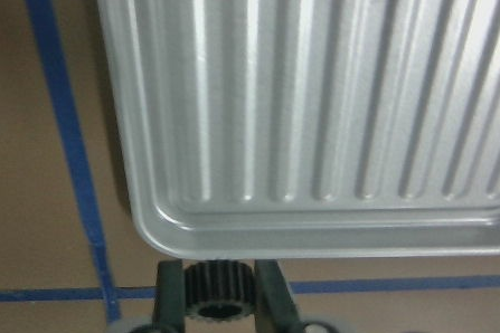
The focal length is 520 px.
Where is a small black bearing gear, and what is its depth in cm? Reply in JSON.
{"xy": [218, 285], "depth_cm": 14.1}
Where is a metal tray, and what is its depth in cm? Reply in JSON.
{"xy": [318, 16], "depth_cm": 22.3}
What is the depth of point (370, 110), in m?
0.25
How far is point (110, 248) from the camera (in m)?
0.30
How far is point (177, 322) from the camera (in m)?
0.12
